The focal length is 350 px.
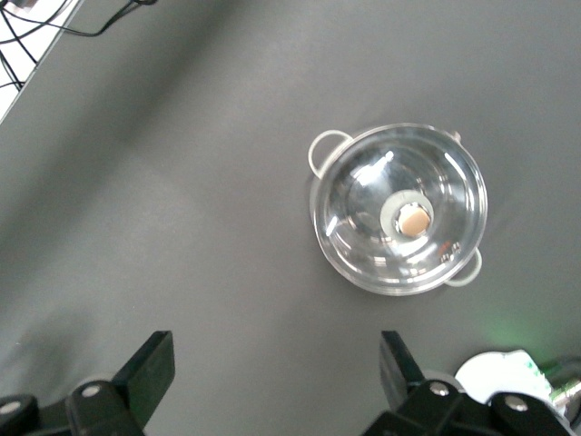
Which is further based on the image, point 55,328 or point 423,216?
point 55,328

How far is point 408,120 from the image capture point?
0.59 m

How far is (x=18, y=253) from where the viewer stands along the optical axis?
0.65 metres

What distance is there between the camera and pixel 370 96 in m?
0.58

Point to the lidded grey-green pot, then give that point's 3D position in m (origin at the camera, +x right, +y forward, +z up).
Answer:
(398,209), at (0.131, 0.439, 0.012)

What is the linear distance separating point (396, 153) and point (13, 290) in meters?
0.74

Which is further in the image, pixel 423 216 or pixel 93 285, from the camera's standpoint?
pixel 93 285

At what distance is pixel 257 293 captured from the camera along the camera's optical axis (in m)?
0.65

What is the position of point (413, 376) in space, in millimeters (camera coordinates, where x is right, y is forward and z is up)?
(39, 114, -51)

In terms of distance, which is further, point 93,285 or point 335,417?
point 335,417

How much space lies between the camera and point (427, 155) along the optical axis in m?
0.54

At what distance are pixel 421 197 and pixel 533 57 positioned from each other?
35.0 centimetres

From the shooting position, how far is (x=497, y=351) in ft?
2.18

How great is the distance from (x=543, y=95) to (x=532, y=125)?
5.0 cm

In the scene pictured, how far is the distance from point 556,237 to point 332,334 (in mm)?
440

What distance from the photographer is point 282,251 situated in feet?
2.08

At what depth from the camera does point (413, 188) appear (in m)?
0.57

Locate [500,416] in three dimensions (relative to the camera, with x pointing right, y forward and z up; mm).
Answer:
(55, 93, -53)
